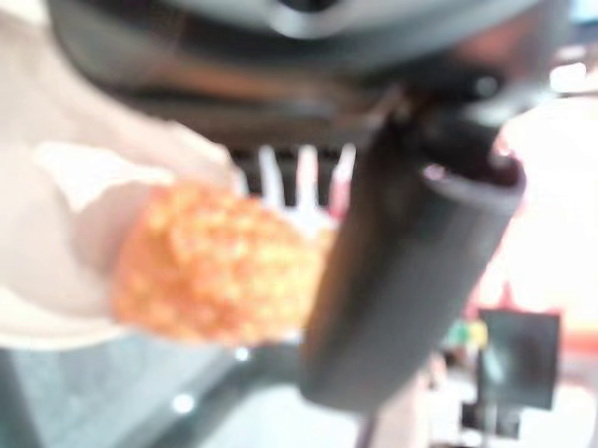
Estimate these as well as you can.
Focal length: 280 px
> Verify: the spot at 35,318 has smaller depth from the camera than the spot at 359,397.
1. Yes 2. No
2
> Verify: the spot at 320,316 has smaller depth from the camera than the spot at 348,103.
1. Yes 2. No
2
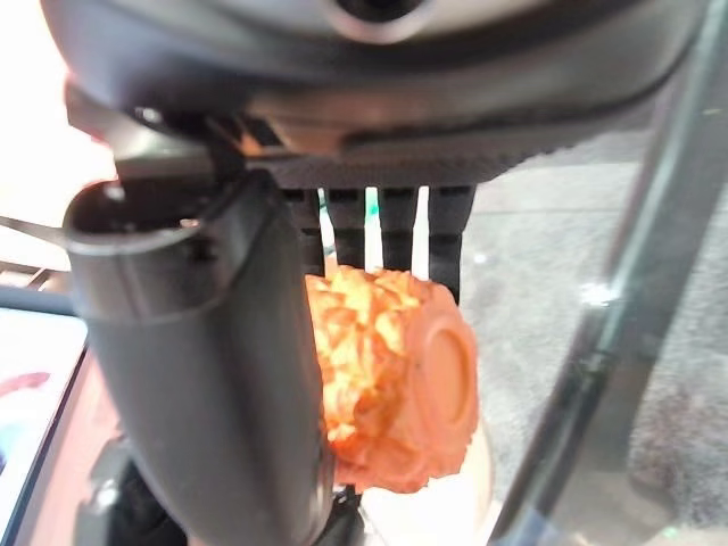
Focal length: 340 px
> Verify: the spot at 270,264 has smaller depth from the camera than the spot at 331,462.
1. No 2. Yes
2
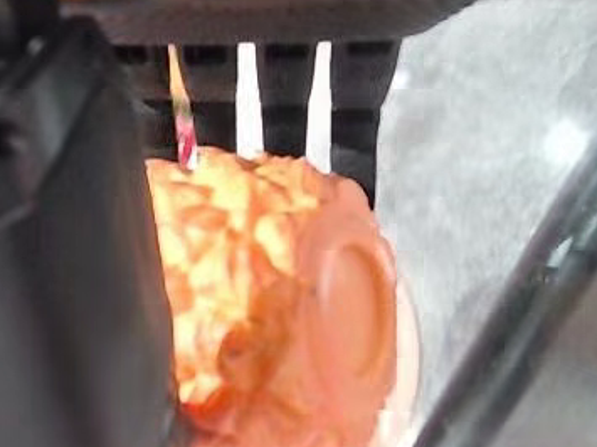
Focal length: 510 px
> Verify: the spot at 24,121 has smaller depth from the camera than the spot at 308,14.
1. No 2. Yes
2
